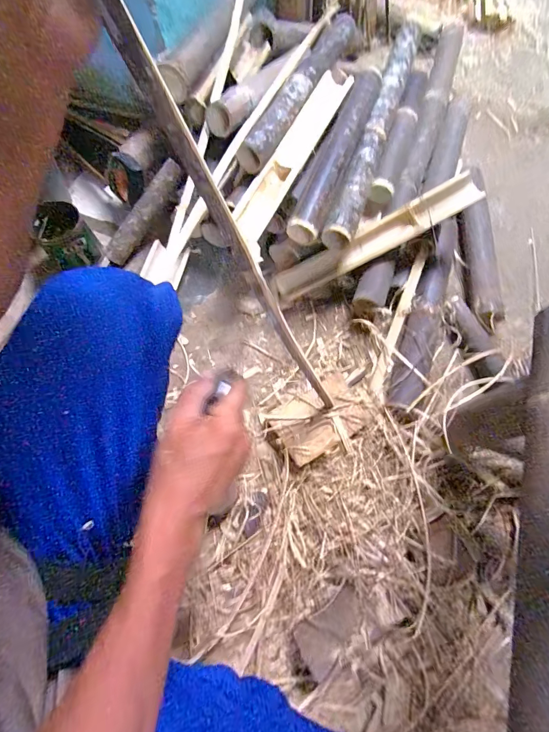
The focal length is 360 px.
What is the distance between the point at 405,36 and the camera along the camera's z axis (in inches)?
32.36

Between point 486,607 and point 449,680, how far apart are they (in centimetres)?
11.5

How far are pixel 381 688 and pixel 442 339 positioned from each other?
0.589m

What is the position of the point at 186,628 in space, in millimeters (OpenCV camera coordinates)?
(-140, 418, 625)

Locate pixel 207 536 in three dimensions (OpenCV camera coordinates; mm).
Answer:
(-117, 295, 664)

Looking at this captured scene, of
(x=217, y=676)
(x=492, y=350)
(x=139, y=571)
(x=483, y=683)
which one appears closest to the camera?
(x=139, y=571)

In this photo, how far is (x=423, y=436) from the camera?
657mm

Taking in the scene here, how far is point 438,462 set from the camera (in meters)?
0.630

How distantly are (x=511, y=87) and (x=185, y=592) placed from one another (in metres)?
1.529

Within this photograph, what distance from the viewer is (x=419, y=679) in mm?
572

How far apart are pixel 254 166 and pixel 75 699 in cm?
74.1

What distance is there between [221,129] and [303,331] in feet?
1.389

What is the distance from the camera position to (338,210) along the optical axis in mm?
646

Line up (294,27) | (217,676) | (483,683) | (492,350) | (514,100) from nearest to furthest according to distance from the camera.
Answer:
(217,676), (483,683), (492,350), (294,27), (514,100)

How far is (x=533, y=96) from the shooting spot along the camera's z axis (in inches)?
38.60

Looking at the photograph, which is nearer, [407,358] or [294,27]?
[407,358]

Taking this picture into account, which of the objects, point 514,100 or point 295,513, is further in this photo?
point 514,100

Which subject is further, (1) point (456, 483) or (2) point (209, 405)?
(1) point (456, 483)

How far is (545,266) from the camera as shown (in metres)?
0.815

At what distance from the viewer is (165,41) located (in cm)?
78.8

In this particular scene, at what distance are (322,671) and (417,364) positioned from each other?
49.8 centimetres

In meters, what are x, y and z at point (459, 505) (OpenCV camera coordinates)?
(0.306, 0.227, 0.605)

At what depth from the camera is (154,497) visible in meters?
0.315
